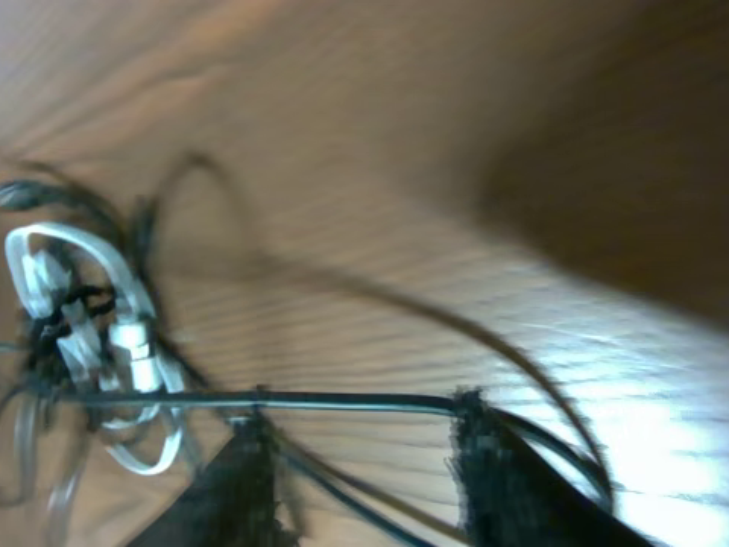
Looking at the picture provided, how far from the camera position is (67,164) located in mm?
265

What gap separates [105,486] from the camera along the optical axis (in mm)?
312

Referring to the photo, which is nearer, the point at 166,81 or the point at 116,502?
the point at 166,81

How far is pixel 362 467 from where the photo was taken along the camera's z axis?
18.1 centimetres

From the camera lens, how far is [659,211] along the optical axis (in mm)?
115

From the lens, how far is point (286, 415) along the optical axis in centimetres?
19.9

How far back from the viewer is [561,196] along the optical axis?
0.126m

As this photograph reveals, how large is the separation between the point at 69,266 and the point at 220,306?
118mm

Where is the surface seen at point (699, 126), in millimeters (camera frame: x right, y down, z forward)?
(72, -32, 108)

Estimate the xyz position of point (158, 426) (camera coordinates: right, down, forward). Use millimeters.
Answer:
(-109, 81, 258)

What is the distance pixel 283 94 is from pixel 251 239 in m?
0.056

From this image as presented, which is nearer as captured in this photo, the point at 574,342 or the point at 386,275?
the point at 574,342

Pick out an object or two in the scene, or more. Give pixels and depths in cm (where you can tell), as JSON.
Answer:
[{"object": "white coil", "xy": [97, 325], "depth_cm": 25.8}, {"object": "black cable", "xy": [325, 401]}]

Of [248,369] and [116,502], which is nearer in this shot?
[248,369]

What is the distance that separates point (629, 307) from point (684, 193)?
0.029m

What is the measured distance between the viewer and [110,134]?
0.777 ft

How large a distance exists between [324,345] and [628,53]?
12.7 centimetres

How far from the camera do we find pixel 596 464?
13.3 centimetres
